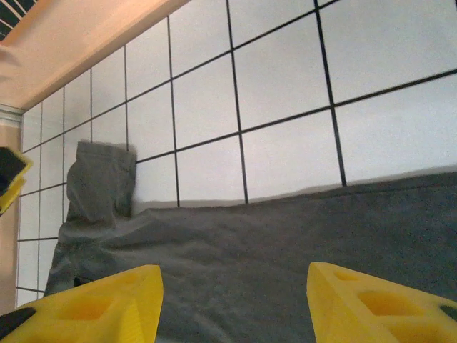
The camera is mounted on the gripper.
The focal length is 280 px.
What distance is the sleeve at pixel (101,186) from the robot's fingertips?
A) 0.415 metres B) 0.716 metres
Answer: A)
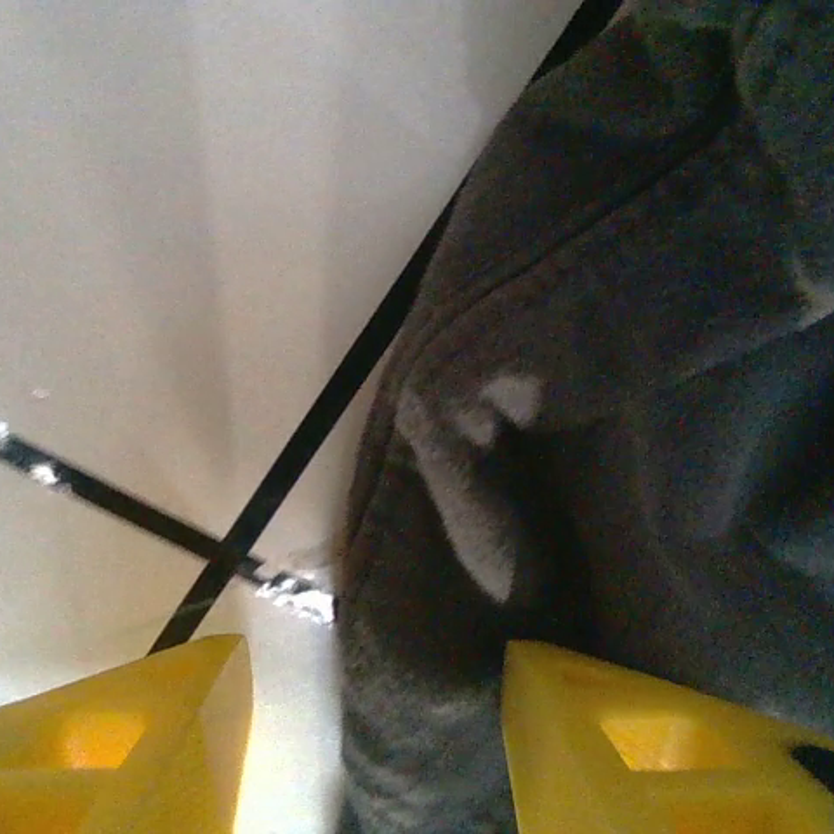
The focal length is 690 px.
What distance is the dark shirt at pixel (683,348) from the robot's fingertips?
A) 0.027 metres B) 0.057 metres
Answer: B)
